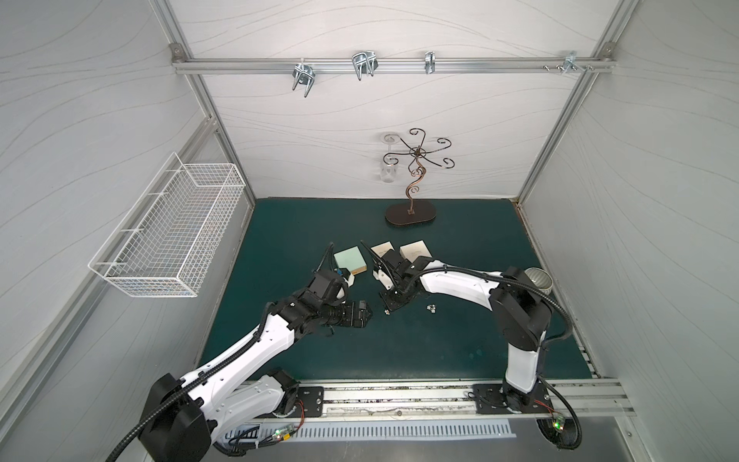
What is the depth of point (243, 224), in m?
1.187
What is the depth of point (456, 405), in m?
0.745
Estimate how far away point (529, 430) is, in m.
0.712
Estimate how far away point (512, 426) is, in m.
0.719
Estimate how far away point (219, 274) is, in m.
1.020
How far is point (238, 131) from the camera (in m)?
1.020
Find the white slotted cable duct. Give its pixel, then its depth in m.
(492, 430), 0.717 m
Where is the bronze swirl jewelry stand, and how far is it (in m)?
(418, 163), 0.988 m
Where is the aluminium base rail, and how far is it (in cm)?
(565, 399), 72.7 cm
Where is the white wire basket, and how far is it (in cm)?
(201, 203), 78.2 cm
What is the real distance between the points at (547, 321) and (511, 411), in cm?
36.9
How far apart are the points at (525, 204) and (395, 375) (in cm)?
92.5
